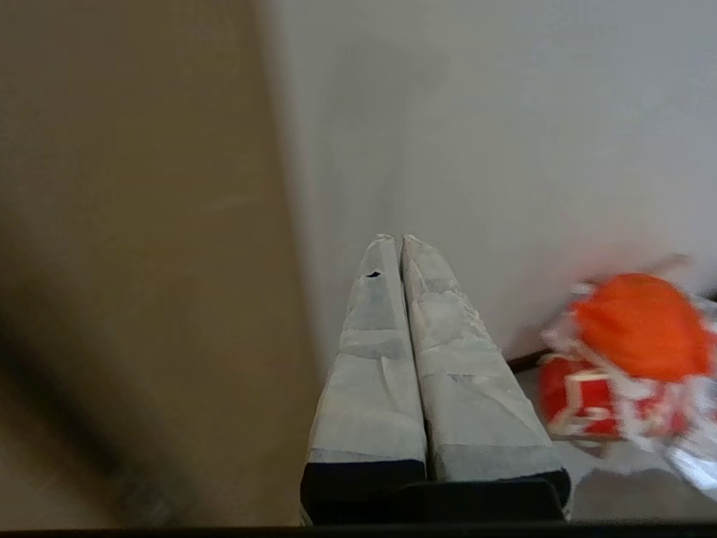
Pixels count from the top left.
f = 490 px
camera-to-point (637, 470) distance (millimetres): 889
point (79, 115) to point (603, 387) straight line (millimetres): 814
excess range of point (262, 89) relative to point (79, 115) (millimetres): 118
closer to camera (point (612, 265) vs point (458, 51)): point (458, 51)
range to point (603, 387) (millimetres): 796
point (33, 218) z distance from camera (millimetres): 339
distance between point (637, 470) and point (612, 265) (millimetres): 382
